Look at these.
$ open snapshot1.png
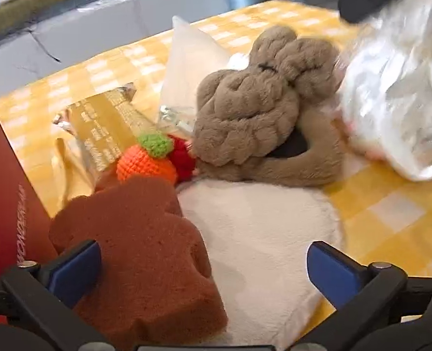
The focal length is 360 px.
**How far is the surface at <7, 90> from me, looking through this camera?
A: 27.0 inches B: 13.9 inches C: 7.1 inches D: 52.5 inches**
D

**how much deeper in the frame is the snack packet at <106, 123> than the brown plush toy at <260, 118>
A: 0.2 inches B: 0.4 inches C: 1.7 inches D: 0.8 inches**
C

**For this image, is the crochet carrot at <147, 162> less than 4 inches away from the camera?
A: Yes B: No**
B

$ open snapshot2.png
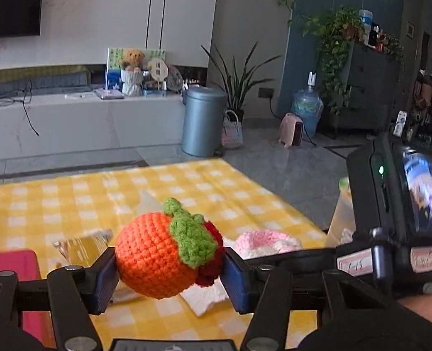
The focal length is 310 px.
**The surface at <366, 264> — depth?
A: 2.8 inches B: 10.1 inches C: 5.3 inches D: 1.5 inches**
C

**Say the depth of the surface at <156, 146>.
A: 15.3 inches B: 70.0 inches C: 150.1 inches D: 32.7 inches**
B

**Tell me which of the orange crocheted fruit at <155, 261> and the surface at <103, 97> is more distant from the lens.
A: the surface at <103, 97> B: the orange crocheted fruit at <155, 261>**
A

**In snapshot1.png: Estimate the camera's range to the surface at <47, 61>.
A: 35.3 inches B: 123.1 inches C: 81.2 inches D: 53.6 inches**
D

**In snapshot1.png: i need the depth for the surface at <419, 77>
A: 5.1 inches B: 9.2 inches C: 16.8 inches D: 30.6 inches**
A

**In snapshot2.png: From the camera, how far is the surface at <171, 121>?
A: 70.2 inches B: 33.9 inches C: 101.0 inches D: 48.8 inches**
A

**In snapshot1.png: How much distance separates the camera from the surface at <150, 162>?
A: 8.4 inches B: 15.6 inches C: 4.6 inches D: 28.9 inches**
A

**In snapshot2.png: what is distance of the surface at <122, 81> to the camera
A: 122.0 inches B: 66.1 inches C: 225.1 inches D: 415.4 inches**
B

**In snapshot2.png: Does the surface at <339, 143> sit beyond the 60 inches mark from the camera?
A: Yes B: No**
A

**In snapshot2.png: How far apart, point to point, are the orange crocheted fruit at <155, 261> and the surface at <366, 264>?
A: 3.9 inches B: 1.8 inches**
A

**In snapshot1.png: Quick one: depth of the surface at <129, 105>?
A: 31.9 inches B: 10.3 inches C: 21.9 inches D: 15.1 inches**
B

